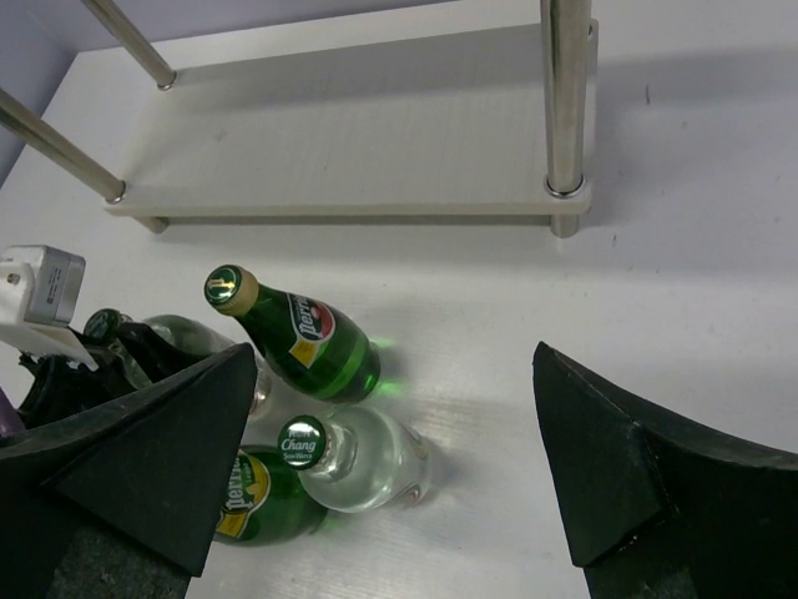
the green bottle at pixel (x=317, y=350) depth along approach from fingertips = 0.10 meters.
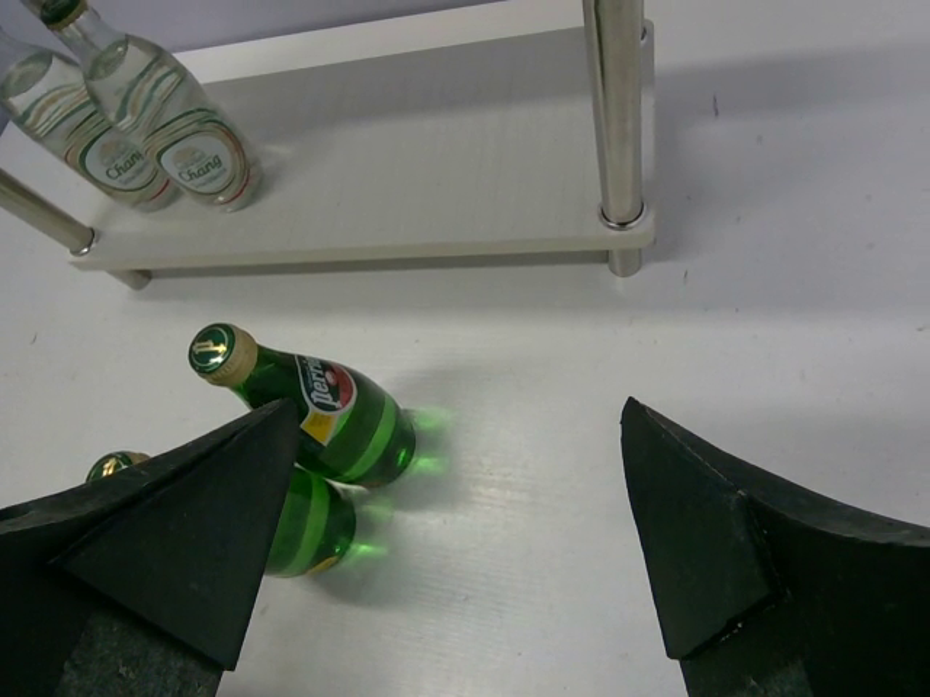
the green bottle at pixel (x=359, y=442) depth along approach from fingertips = 0.09 meters.
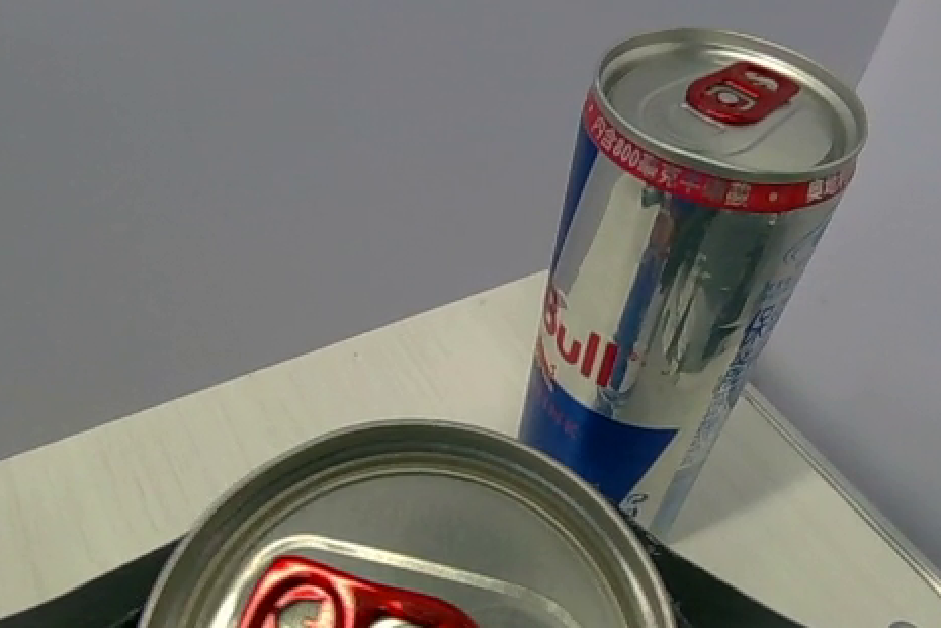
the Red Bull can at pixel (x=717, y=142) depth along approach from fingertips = 0.04 meters.
